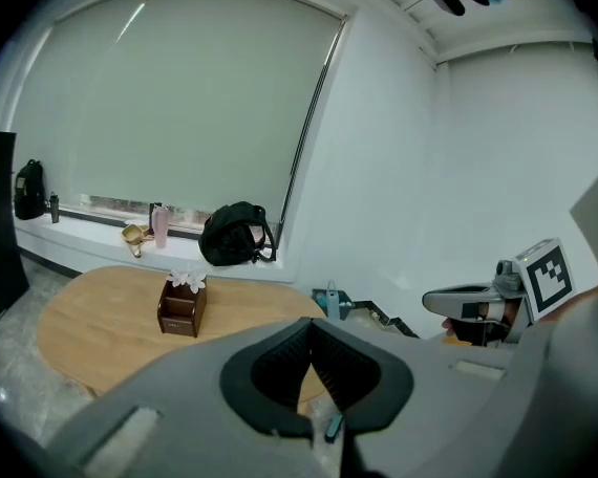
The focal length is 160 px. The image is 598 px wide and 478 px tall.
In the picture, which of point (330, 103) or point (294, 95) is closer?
point (330, 103)

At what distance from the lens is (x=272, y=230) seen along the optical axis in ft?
3.893

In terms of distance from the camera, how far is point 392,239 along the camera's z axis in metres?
1.204

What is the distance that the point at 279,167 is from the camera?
101.3 cm

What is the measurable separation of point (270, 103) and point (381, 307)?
6.113 ft

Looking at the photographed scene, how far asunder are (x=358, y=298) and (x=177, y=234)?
60.54 inches

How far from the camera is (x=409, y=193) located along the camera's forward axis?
3.647 feet

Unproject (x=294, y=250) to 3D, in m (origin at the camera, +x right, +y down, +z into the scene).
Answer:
(-0.029, 0.068, 0.971)

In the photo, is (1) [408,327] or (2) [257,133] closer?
(2) [257,133]

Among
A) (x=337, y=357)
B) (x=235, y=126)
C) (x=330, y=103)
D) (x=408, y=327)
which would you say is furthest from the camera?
(x=408, y=327)

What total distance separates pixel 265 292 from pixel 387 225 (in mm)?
1030

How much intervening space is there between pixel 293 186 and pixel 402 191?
33.41 inches

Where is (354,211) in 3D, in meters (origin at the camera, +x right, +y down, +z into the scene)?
(0.363, -0.186, 1.003)

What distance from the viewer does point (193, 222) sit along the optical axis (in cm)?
110.5

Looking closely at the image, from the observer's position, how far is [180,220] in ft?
3.511

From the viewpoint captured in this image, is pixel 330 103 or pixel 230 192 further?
pixel 230 192

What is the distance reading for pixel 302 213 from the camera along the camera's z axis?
914 millimetres

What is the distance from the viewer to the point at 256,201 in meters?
1.039

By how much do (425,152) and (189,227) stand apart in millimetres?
2025

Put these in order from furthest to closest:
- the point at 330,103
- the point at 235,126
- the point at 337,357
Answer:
1. the point at 235,126
2. the point at 330,103
3. the point at 337,357

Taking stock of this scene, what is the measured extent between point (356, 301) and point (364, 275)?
0.925ft

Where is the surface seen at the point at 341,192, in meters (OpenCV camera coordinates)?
(0.260, -0.290, 0.938)

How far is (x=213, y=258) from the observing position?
80.1 centimetres
